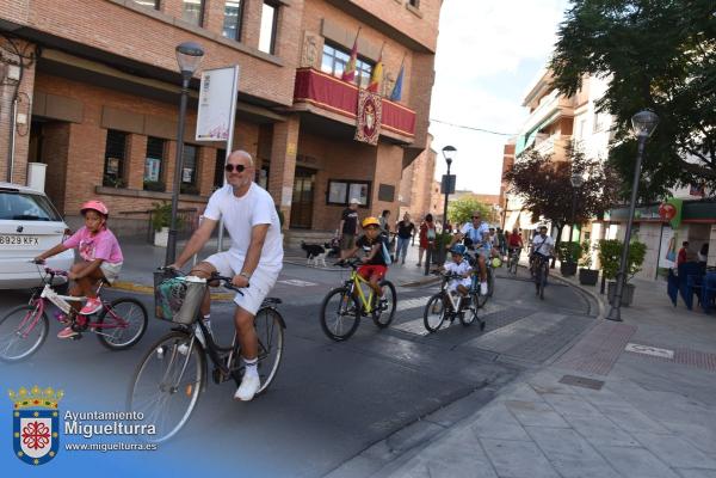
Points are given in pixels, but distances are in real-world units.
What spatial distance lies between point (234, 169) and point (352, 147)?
20.8 metres

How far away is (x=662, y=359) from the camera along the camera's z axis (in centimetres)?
889

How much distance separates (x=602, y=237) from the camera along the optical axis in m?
37.3

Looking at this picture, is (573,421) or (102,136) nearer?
(573,421)

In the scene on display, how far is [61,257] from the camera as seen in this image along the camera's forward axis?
7.30 metres

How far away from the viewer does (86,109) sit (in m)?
16.5

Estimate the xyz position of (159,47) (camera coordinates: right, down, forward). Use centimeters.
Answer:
(-494, -476, 1484)

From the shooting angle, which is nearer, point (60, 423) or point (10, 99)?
point (60, 423)

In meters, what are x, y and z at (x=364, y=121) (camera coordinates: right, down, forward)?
(0.24, -4.26, 21.62)

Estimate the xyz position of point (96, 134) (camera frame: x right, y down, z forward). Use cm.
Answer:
(-739, -295, 1684)

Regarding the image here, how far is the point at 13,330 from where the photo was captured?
5.11 meters

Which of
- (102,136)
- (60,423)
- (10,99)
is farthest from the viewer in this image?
(102,136)

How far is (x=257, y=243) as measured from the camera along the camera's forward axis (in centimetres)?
426

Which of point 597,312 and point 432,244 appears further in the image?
point 432,244

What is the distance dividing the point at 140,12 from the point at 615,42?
11.2 metres

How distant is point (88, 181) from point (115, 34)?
4.71 meters

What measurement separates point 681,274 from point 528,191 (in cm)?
1377

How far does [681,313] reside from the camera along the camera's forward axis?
1510cm

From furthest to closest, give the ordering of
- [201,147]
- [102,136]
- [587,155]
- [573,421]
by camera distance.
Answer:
[587,155], [201,147], [102,136], [573,421]

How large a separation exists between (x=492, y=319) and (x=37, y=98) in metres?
12.6

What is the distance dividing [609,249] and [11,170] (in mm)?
14989

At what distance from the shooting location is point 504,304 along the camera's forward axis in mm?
13031

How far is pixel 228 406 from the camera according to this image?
15.5ft
